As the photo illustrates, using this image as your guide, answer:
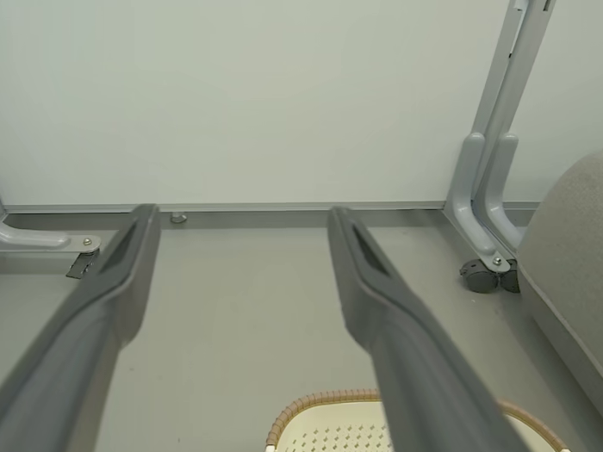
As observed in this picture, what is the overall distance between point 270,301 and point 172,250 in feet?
0.781

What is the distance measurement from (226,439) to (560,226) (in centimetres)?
55.2

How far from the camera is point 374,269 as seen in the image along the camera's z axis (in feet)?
0.296

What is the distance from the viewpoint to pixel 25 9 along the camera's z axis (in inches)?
23.20

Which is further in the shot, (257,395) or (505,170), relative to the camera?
(505,170)

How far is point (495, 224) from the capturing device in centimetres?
91.6

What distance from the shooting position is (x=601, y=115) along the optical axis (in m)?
0.896

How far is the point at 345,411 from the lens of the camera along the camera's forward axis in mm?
479

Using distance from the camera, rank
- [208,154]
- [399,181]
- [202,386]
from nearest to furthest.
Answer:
[202,386], [208,154], [399,181]

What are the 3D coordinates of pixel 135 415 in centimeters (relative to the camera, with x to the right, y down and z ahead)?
(-23.0, 26.6, 57.8)

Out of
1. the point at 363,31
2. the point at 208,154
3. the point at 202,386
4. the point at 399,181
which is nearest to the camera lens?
the point at 202,386

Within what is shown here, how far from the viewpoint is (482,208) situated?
947 millimetres

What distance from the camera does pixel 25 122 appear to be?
2.281 ft

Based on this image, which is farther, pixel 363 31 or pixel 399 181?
pixel 399 181

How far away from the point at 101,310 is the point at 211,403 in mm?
593

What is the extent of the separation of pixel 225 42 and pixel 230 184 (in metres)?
0.281

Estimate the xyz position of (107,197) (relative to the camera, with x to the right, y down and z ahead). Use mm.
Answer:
(-395, -58, 817)

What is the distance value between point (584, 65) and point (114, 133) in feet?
2.870

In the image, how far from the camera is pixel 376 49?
739mm

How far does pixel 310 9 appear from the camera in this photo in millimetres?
680

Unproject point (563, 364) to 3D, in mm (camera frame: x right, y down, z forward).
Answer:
(408, 216, 739)

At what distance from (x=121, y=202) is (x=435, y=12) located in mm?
678

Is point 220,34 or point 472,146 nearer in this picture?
point 220,34
